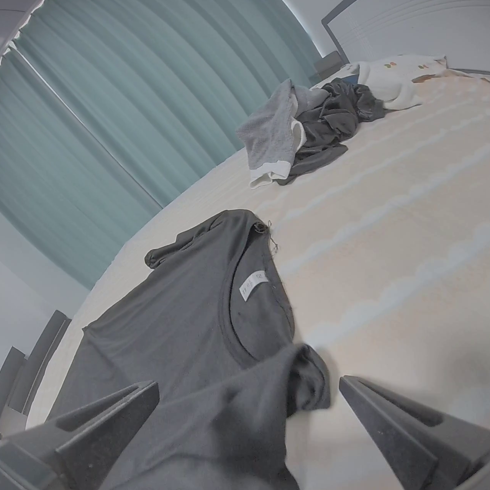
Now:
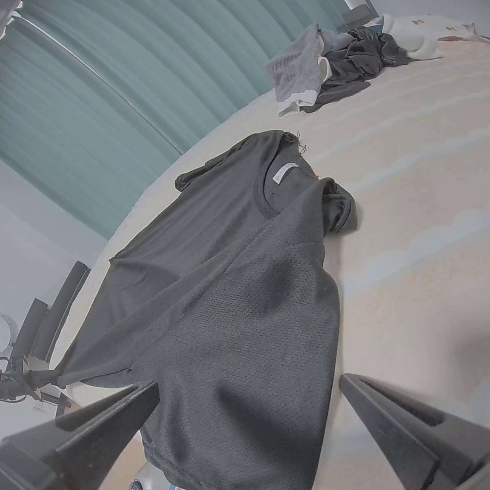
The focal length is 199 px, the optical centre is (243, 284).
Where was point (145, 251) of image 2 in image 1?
[115, 336]
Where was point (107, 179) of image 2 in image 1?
[89, 229]
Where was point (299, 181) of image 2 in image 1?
[267, 308]
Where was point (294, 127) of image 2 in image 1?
[265, 206]
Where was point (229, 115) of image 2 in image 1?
[207, 169]
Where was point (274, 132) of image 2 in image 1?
[244, 214]
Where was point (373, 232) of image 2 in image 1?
[348, 411]
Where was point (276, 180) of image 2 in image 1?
[243, 294]
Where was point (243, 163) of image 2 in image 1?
[212, 251]
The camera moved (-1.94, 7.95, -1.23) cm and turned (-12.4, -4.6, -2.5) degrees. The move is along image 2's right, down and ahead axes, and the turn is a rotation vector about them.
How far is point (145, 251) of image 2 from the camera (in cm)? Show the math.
Same point in image 1: (115, 336)
Lens distortion: too large to triangulate
Depth by eye ~ 37.0 cm
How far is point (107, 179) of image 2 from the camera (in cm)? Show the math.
Same point in image 1: (89, 229)
Lens distortion: too large to triangulate
Depth by eye ~ 164.9 cm
